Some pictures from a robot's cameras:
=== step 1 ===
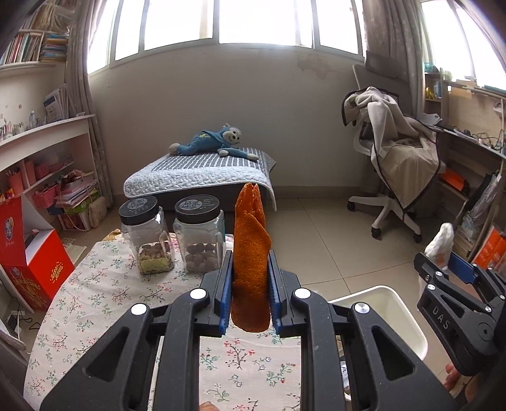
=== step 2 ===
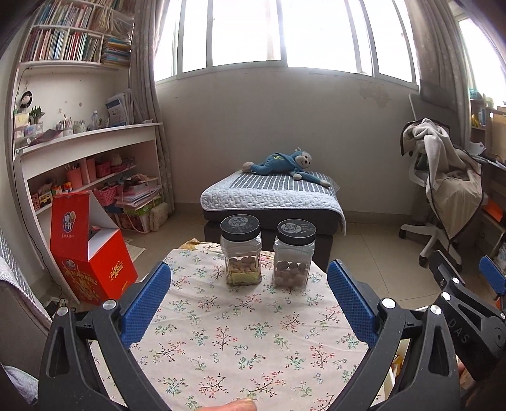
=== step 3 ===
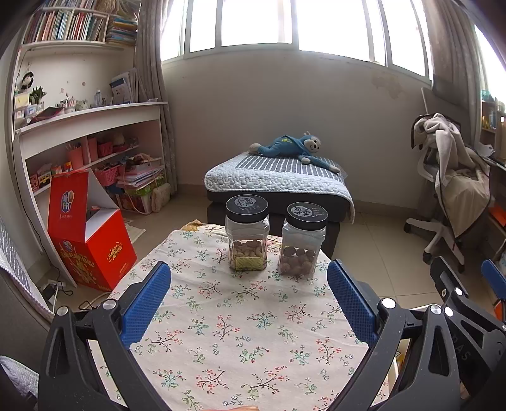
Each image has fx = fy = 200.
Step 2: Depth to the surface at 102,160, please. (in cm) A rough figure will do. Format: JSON {"value_cm": 104}
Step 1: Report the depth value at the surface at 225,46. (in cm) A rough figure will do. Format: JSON {"value_cm": 87}
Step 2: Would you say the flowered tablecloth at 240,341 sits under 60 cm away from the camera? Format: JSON {"value": true}
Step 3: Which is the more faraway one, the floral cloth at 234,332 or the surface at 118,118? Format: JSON {"value": "surface at 118,118"}
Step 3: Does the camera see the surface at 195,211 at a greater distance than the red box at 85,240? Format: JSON {"value": true}
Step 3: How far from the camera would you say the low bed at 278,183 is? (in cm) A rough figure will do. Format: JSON {"value_cm": 68}
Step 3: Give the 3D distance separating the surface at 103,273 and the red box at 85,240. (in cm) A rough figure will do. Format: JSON {"value_cm": 16}
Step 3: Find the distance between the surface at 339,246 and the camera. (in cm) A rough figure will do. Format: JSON {"value_cm": 93}
